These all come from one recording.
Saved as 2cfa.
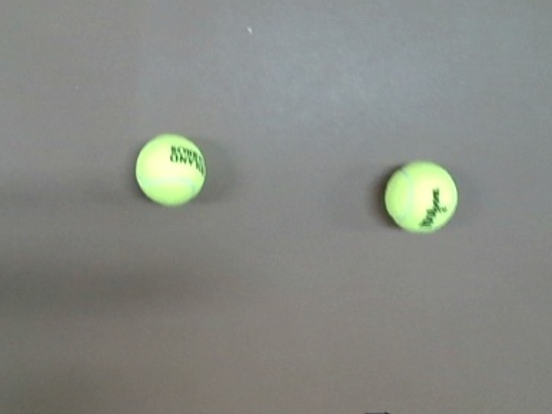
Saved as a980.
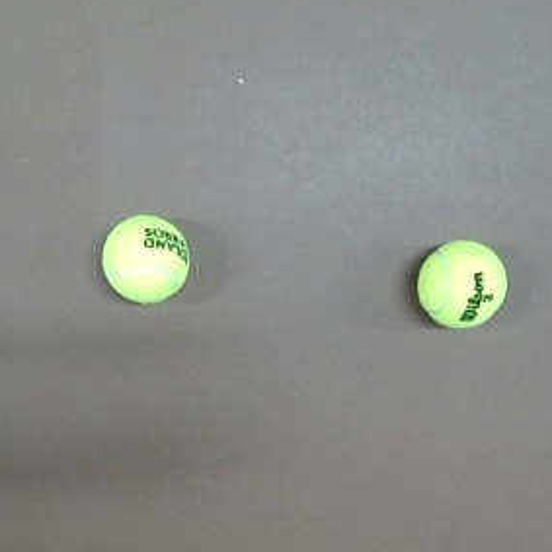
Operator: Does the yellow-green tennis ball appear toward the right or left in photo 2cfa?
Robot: Left.
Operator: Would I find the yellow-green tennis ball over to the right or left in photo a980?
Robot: Right.
